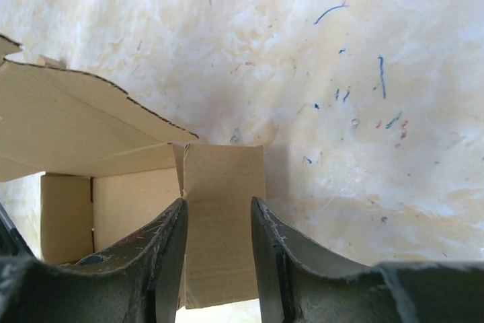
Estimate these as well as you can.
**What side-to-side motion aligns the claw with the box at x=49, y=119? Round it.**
left by 9 centimetres

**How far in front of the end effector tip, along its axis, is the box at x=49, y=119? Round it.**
4 centimetres

